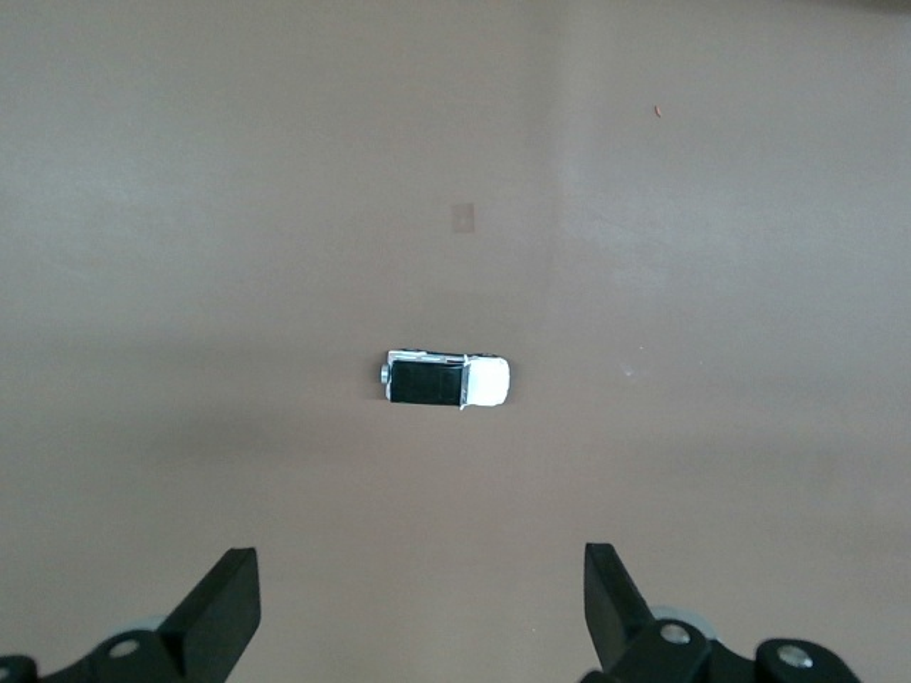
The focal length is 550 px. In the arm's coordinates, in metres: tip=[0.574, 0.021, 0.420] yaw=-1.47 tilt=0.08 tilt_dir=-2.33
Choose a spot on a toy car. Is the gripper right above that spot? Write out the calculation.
Toy car: pixel (429, 377)
Going straight down, the gripper lands at: (430, 347)
Gap right in the image: about -0.001 m
Gap up in the image: about -0.024 m
Image right, in the arm's axes = (cos(yaw), sin(yaw)) = (cos(-1.47), sin(-1.47)) = (0.101, -0.995)
Image up, in the arm's axes = (-sin(yaw), cos(yaw)) = (0.995, 0.101)
Move = gap right * image right + gap up * image up = -0.001 * (0.101, -0.995) + (-0.024) * (0.995, 0.101) = (-0.024, -0.001) m
Target = tip + move = (0.574, 0.021) + (-0.024, -0.001) = (0.550, 0.020) m
Length of the move = sqrt((-0.024)^2 + (-0.001)^2) = 0.024 m
Lined up (within 0.02 m)? 0.024 >= 0.02, so no
